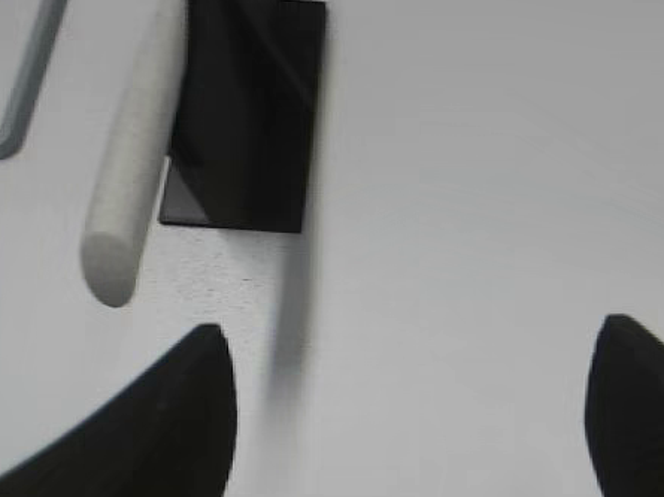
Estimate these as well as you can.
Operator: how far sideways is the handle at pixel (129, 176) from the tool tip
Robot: Left by 95 mm.
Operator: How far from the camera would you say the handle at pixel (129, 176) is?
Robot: About 252 mm.
